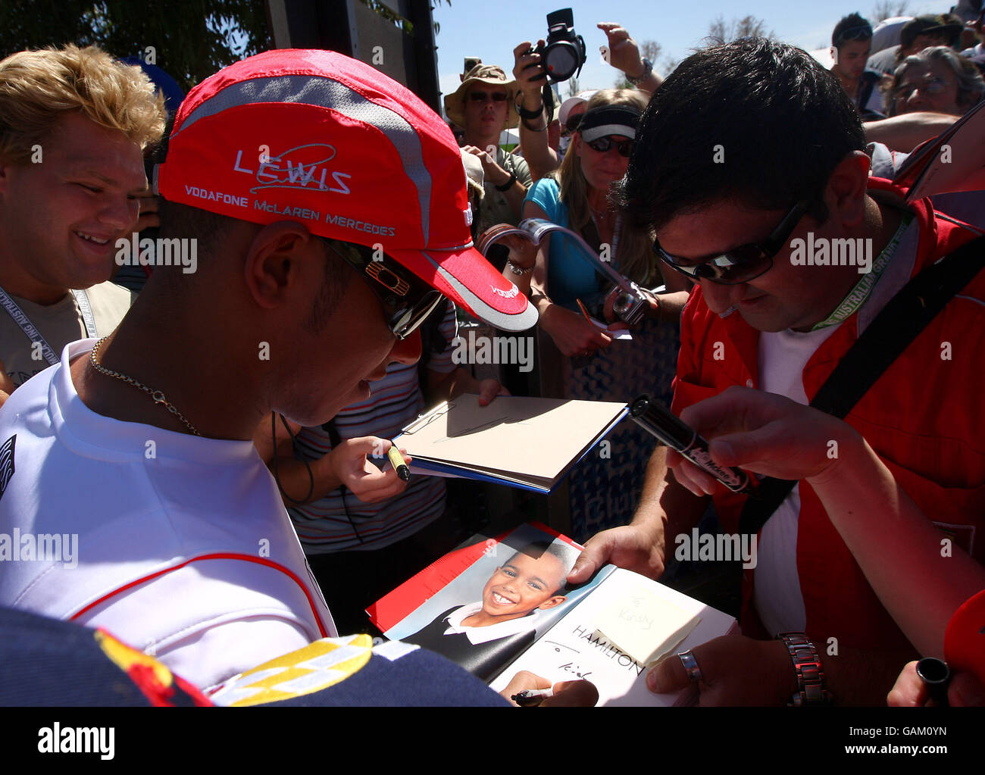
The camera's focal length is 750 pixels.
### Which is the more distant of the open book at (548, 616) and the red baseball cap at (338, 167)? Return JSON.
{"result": "open book"}

